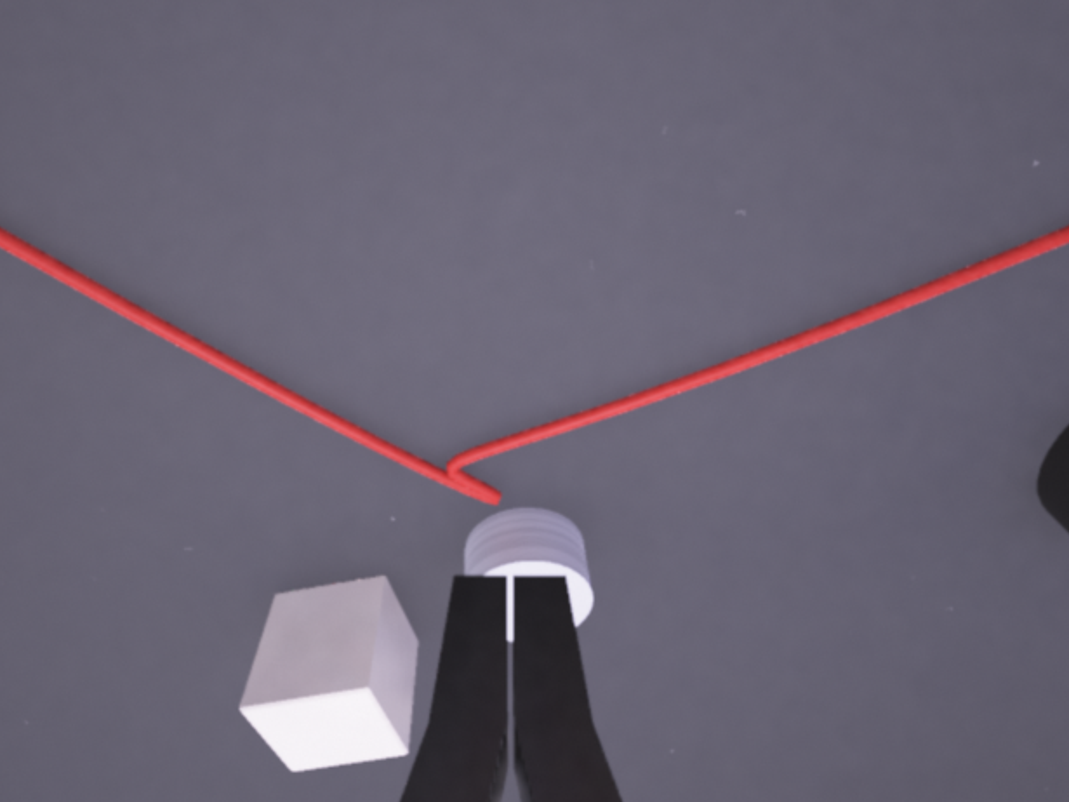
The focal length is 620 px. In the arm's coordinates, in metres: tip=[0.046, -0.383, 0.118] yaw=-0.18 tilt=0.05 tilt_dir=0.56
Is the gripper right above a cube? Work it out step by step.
Cube: at (334, 675)
Where the gripper would land: (498, 339)
Gap right in the picture: about -0.060 m
Gap up in the picture: about -0.115 m
Picture right, in the arm's axes = (cos(yaw), sin(yaw)) = (cos(-0.18), sin(-0.18)) = (0.984, -0.179)
Picture up, in the arm's axes = (-sin(yaw), cos(yaw)) = (0.179, 0.984)
Move = gap right * picture right + gap up * picture up = -0.060 * (0.984, -0.179) + (-0.115) * (0.179, 0.984) = (-0.080, -0.102) m
New position = tip + move = (0.046, -0.383) + (-0.080, -0.102) = (-0.034, -0.485) m
Length of the move = sqrt((-0.080)^2 + (-0.102)^2) = 0.130 m
Lined up (within 0.02 m)? 0.130 >= 0.02, so no
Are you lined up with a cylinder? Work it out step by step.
Cylinder: at (531, 552)
Where the gripper would land: (498, 339)
Gap right in the picture: about 0.011 m
Gap up in the picture: about -0.076 m
Picture right, in the arm's axes = (cos(yaw), sin(yaw)) = (cos(-0.18), sin(-0.18)) = (0.984, -0.179)
Picture up, in the arm's axes = (-sin(yaw), cos(yaw)) = (0.179, 0.984)
Move = gap right * picture right + gap up * picture up = 0.011 * (0.984, -0.179) + (-0.076) * (0.179, 0.984) = (-0.003, -0.077) m
New position = tip + move = (0.046, -0.383) + (-0.003, -0.077) = (0.043, -0.460) m
Length of the move = sqrt((-0.003)^2 + (-0.077)^2) = 0.077 m
Lined up (within 0.02 m)? 0.077 >= 0.02, so no
